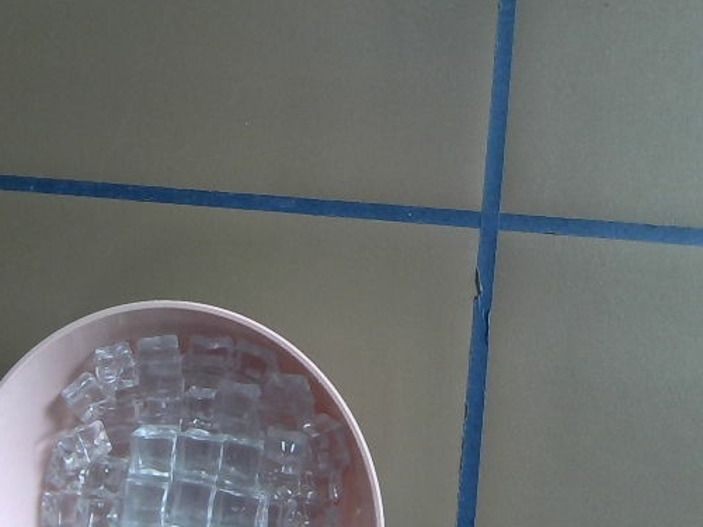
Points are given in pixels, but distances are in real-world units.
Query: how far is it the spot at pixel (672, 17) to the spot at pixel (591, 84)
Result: A straight line from the spot at pixel (672, 17) to the spot at pixel (591, 84) would be 0.062 m long.
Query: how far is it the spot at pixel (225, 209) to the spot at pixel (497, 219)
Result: A straight line from the spot at pixel (225, 209) to the spot at pixel (497, 219) would be 0.165 m long.
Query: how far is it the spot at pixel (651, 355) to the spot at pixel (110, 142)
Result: A straight line from the spot at pixel (651, 355) to the spot at pixel (110, 142) would be 0.351 m long.
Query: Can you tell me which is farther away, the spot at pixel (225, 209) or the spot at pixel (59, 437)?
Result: Seen from the camera, of the spot at pixel (225, 209) and the spot at pixel (59, 437) the further one is the spot at pixel (225, 209).
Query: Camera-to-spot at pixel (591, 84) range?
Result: The camera is separated from the spot at pixel (591, 84) by 0.387 m.
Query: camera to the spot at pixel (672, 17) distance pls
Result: The spot at pixel (672, 17) sits 0.386 m from the camera.
